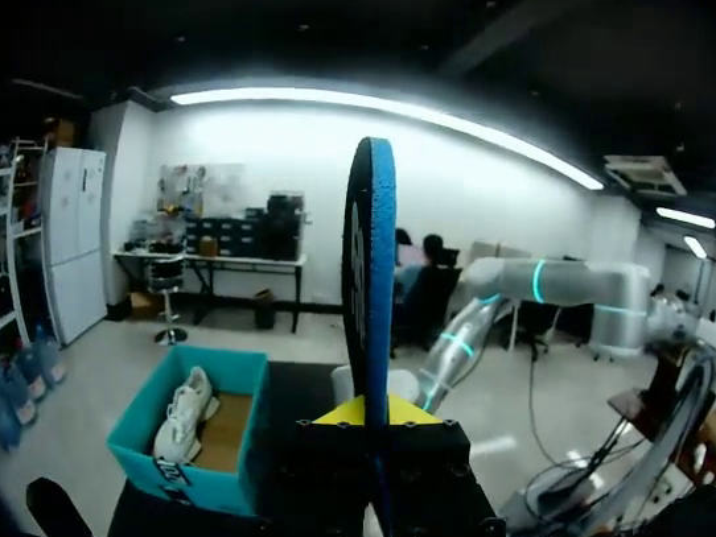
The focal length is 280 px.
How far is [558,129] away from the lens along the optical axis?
8.969 feet

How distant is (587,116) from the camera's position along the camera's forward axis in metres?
2.372

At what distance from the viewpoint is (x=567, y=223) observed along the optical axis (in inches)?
135.77

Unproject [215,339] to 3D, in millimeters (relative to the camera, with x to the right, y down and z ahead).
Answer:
(-1371, 652, 2366)

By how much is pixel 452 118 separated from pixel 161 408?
3121 mm

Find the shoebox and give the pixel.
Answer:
(155, 474)

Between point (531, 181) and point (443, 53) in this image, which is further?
point (531, 181)

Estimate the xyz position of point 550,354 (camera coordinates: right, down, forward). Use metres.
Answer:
(2.384, 1.040, 2.757)

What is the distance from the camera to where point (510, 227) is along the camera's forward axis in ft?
11.015

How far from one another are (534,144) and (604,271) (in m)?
3.194

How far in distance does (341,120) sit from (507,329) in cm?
327.9

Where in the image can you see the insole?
(371, 268)

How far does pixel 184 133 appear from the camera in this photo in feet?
8.535

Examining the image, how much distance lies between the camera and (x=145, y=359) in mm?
1783

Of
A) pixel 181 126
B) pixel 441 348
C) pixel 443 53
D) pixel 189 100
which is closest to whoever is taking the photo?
pixel 441 348

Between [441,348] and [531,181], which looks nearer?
[441,348]

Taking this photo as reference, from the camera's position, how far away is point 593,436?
1.327 m

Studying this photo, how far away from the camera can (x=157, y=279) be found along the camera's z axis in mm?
1927

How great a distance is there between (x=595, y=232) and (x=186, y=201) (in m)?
6.007
